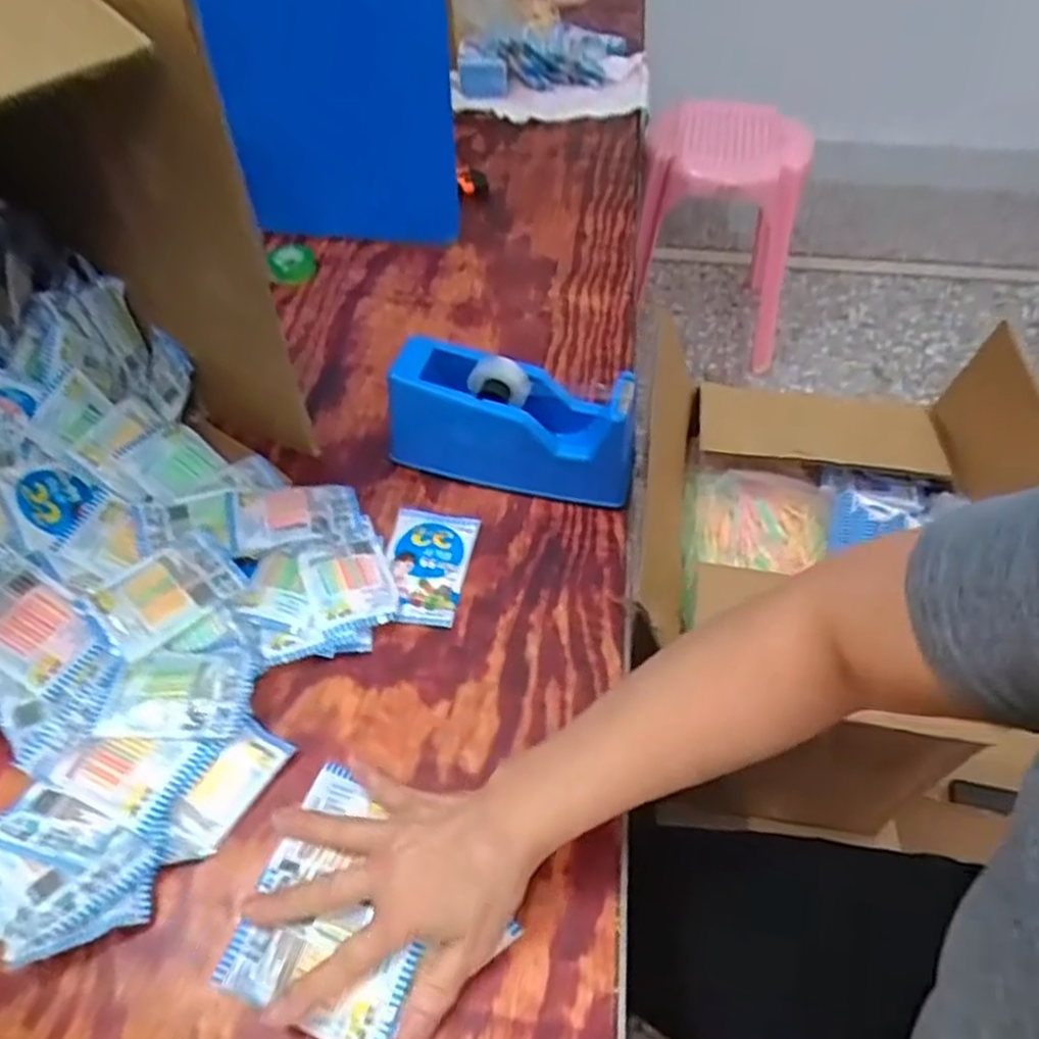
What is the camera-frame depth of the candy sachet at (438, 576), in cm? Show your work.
Opposite edges: (439, 514), (410, 623)
Actual span parallel to the image plane ≈ 8.9 cm
Span in the image = sqrt((439 - 410)^2 + (623 - 514)^2) = 113 px
Focal length ≈ 770 px
Distance from the camera = focal length * actual span / span in the image = 770 * 8.9 / 113 = 60.6 cm
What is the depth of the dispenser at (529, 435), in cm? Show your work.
Opposite edges: (388, 401), (634, 443)
Actual span parallel to the image plane ≈ 20.7 cm
Span in the image = sqrt((634 - 388)^2 + (443 - 401)^2) = 250 px
Distance from the camera = focal length * actual span / span in the image = 770 * 20.7 / 250 = 63.8 cm
